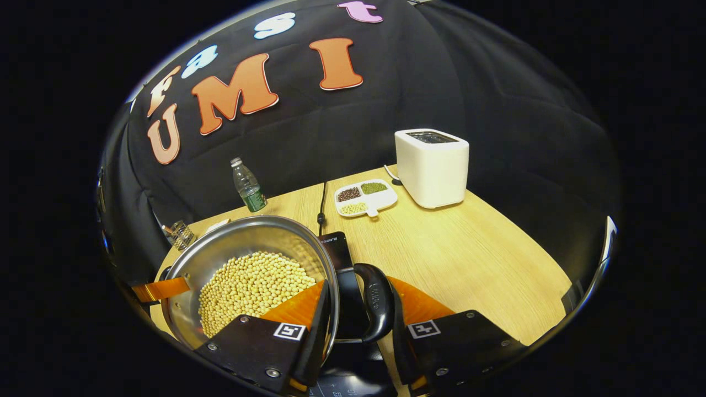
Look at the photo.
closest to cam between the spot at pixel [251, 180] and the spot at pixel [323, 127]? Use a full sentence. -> In the comparison between the spot at pixel [251, 180] and the spot at pixel [323, 127], the closer to the camera is the spot at pixel [251, 180].
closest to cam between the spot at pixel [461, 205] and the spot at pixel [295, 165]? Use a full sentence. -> In the comparison between the spot at pixel [461, 205] and the spot at pixel [295, 165], the closer to the camera is the spot at pixel [461, 205].
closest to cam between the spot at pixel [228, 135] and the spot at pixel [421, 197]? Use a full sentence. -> In the comparison between the spot at pixel [228, 135] and the spot at pixel [421, 197], the closer to the camera is the spot at pixel [421, 197].
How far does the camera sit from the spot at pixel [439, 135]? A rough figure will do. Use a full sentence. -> The distance from the camera to the spot at pixel [439, 135] comes out to 336mm.
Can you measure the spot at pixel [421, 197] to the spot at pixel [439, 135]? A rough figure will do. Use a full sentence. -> The distance from the spot at pixel [421, 197] to the spot at pixel [439, 135] is 168mm.
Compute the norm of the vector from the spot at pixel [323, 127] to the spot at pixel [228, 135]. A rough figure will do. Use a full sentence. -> A straight line from the spot at pixel [323, 127] to the spot at pixel [228, 135] would be 378mm long.
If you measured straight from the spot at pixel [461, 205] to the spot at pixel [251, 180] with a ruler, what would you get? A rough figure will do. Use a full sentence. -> The spot at pixel [461, 205] and the spot at pixel [251, 180] sit about 516mm from each other.
